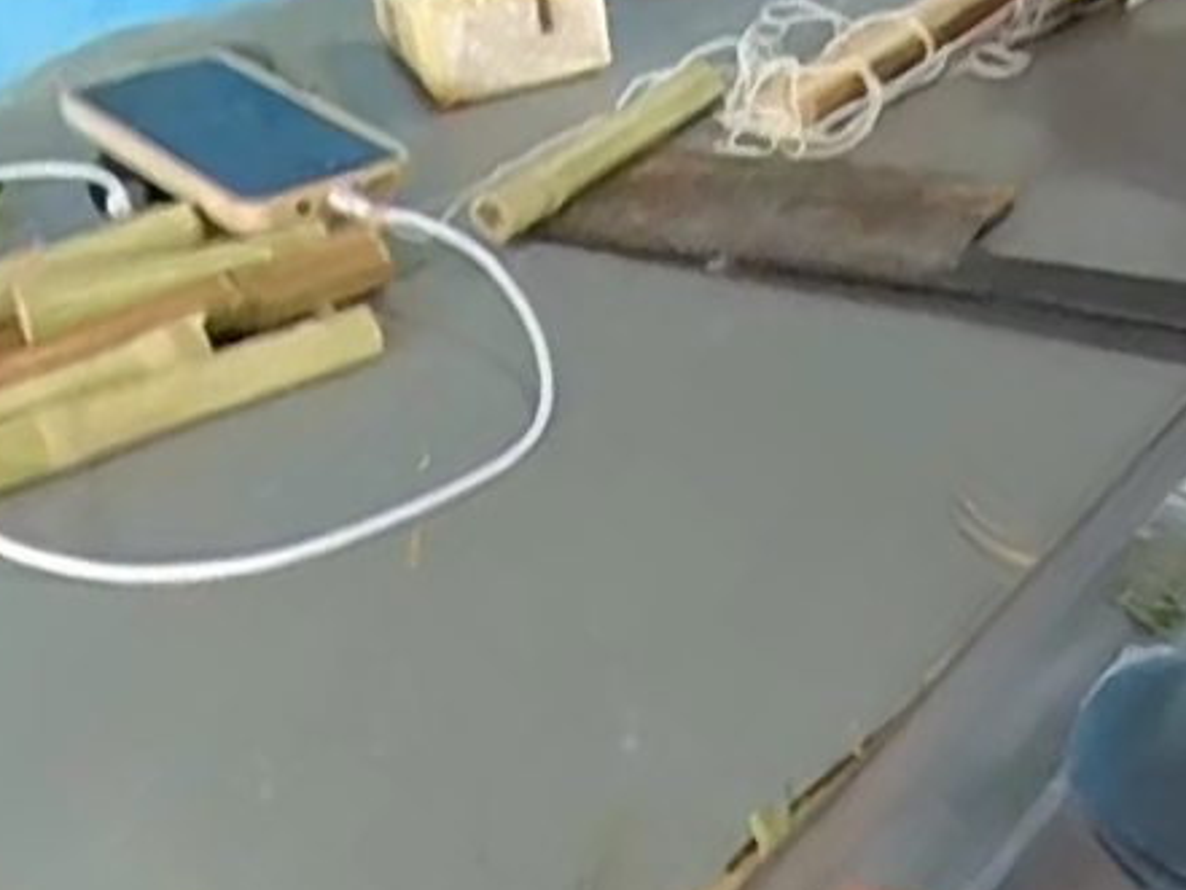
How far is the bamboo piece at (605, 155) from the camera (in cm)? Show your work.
Opposite edges: (473, 228), (726, 66)
Physical size ≈ 12.7 cm
Size in the image = √((726 - 473)² + (228 - 66)²) = 300 px
Focal length ≈ 1540 px
Depth = focal length · physical size / size in the image = 1540 · 12.7 / 300 = 65.2 cm
